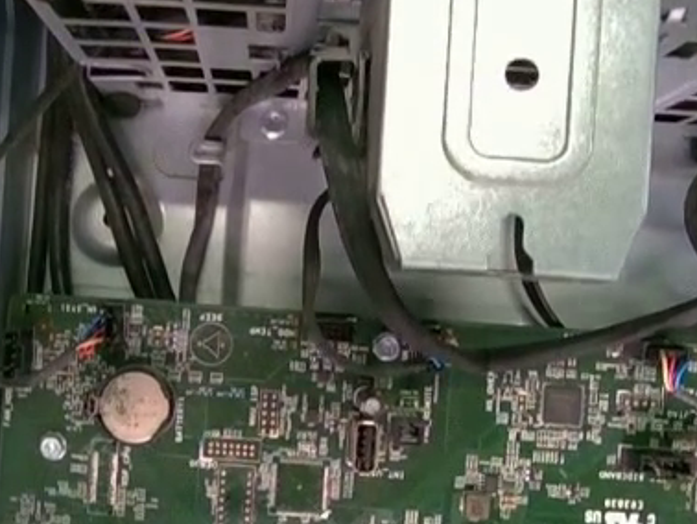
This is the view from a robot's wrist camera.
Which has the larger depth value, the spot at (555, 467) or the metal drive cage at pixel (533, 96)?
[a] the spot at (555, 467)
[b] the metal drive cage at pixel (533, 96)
a
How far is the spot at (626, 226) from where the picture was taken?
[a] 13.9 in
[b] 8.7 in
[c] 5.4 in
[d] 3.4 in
c
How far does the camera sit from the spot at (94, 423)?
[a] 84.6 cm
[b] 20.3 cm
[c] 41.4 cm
b
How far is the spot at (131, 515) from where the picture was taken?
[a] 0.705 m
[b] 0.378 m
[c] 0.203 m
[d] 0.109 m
c
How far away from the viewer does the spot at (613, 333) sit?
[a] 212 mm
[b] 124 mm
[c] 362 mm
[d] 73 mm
a
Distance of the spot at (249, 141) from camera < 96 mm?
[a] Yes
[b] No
b
